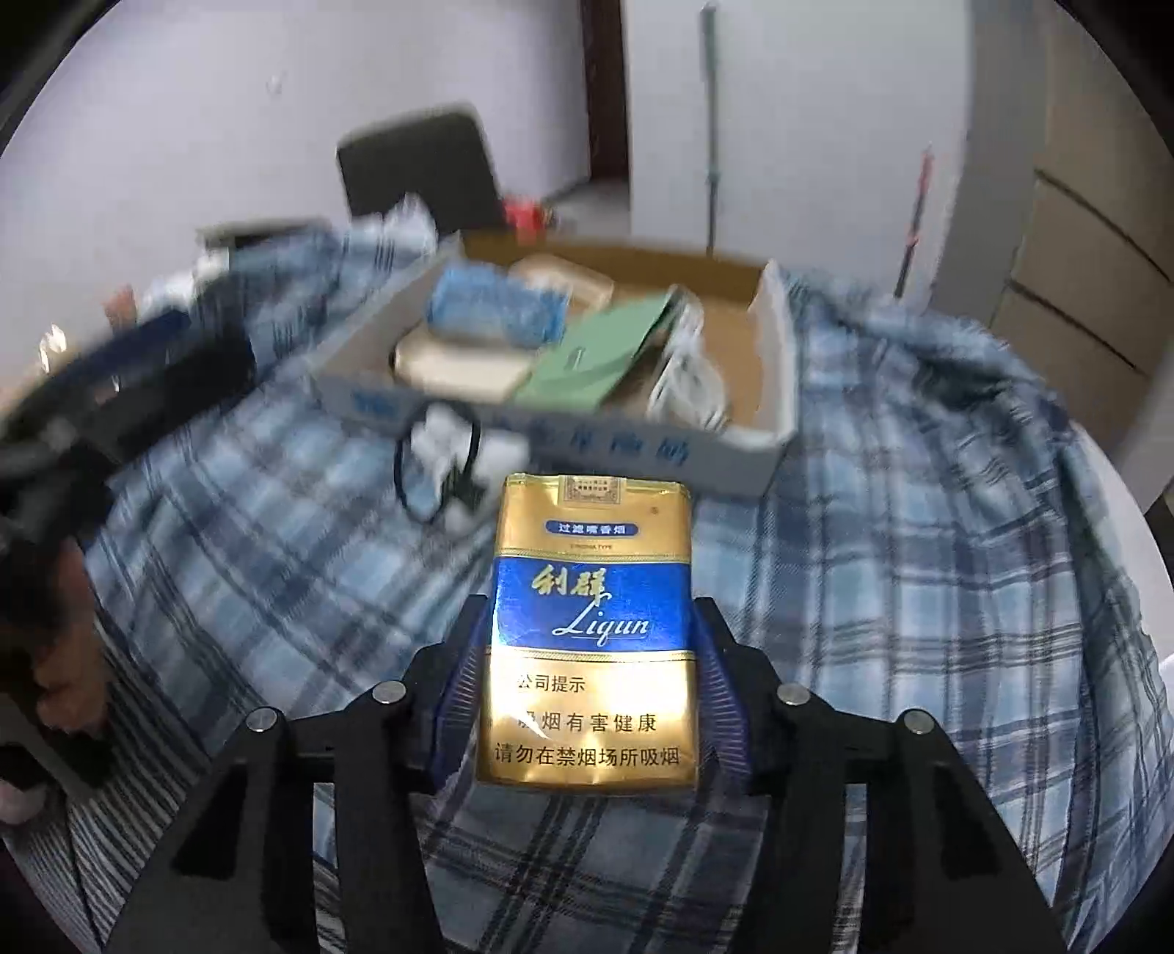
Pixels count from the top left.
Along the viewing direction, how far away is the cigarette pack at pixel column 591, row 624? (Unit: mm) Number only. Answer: 106
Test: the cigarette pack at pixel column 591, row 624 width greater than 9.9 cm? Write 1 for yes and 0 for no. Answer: 0
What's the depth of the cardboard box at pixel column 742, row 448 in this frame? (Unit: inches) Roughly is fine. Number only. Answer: 6
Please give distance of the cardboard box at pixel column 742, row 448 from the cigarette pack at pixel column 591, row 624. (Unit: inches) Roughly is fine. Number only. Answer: 4
